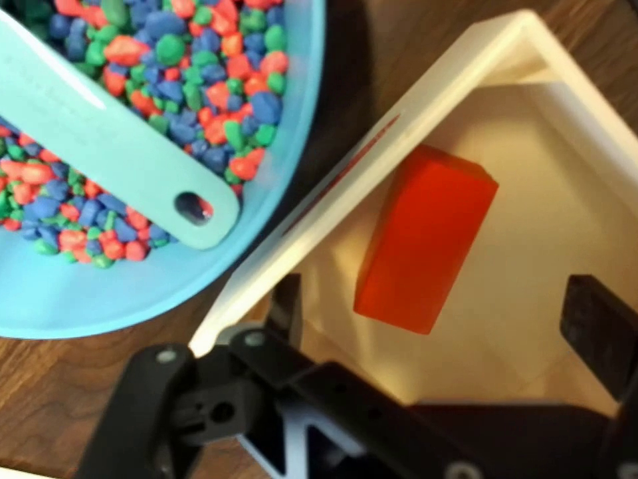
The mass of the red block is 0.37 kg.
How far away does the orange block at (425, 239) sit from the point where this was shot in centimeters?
Around 15.7 cm
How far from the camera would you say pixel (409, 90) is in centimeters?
Around 17.3 cm
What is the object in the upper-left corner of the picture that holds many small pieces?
It is a blue bowl-like container.
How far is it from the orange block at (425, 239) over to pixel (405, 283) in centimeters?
Around 1.7 cm
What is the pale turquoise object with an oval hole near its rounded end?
It appears to be the handle of a scoop or similar utensil.
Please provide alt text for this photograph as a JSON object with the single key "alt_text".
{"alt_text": "A gripper above a pale open box with a red block inside, beside a blue container of multicoloured pebbles on a wooden surface."}
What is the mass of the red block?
The mass of the red block is 0.37 kg.
